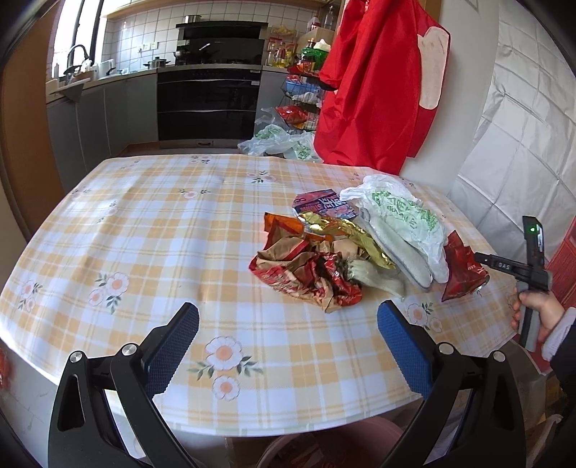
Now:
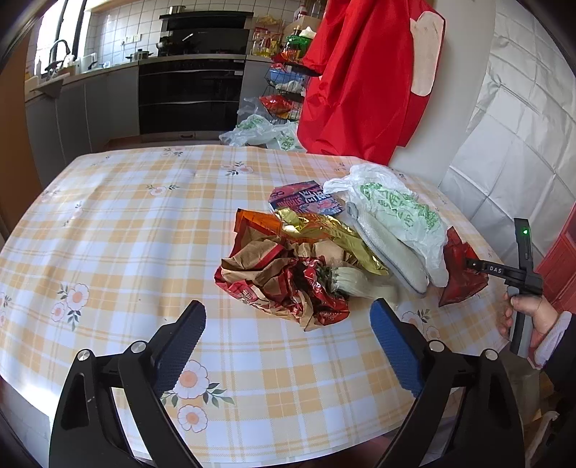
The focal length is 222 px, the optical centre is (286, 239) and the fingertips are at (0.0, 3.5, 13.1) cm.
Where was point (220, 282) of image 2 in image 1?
[255, 270]
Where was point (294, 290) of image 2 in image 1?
[317, 277]
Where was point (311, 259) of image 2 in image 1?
[331, 254]
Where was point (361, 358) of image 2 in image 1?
[372, 340]
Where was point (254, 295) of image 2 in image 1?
[287, 278]
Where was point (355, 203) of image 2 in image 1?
[368, 209]
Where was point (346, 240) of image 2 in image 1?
[360, 238]
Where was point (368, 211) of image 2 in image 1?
[378, 215]
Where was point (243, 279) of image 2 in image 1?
[277, 265]
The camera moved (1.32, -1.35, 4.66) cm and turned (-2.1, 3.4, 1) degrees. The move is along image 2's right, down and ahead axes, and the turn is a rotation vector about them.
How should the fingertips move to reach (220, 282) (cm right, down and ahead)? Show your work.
Same point in image 1: (255, 270)
Lens distortion: too large to triangulate
Estimated depth ≈ 20.2 cm
Right of the camera ≈ -6.3 cm
Down from the camera ≈ 4.1 cm
From the fingertips = (right, down, depth) - fingertips = (-6.3, 4.1, 20.2) - (0.0, 3.5, 13.1) = (-6.3, 0.6, 7.1) cm
Between the fingers? no
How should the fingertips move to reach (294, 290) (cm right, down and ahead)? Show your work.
Same point in image 1: (317, 277)
Lens distortion: small
Without the rotation = (317, 277) rotated by (2.1, -3.4, -1) degrees = (304, 268)
Shift in y = 268 - 290 = -22 px
Pixels from centre = 268 - 239 = 29 px
Depth = (focal length * move down - pixels from centre * move ahead) / shift = (222 * (-1.35) - 29 * 4.66) / (-22) = (-299.7 - 135.14) / (-22) = -434.84 / (-22) = 19.8 cm
Right of the camera ≈ 0.7 cm
Down from the camera ≈ 4.7 cm
From the fingertips = (right, down, depth) - fingertips = (0.7, 4.7, 19.8) - (0.0, 3.5, 13.1) = (0.7, 1.2, 6.7) cm
Between the fingers? no
